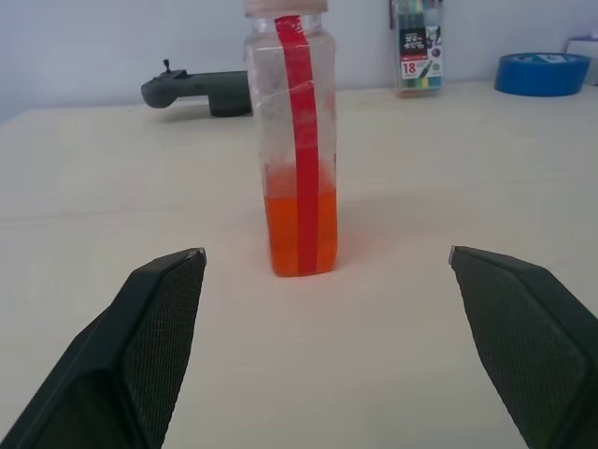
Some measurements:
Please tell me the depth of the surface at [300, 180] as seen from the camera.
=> around 20.4 cm
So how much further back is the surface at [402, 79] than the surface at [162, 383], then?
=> around 49.4 cm
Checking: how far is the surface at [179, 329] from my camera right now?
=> around 8.1 cm
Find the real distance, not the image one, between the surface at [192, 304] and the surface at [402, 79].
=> around 56.3 cm
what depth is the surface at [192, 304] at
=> around 9.1 cm
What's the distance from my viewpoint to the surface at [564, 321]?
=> around 6.3 cm
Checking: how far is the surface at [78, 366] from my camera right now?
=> around 5.7 cm
